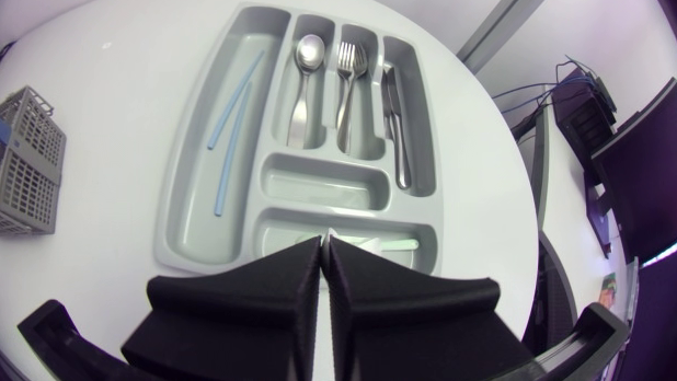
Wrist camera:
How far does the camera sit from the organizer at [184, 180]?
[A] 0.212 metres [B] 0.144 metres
A

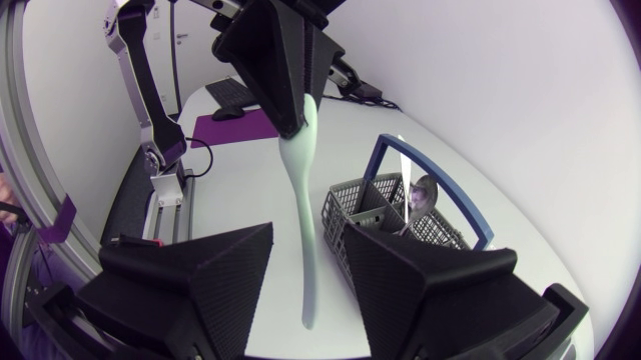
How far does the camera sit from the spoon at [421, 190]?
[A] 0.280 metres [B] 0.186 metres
A

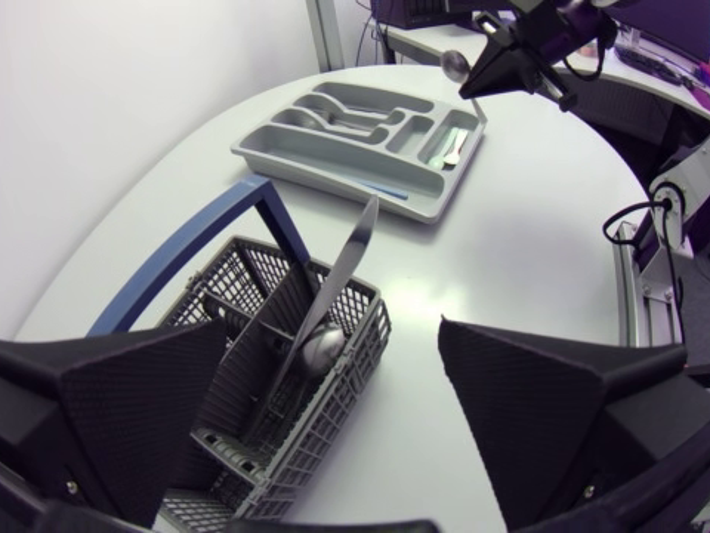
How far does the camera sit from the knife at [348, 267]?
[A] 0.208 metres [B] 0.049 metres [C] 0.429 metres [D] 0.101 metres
A

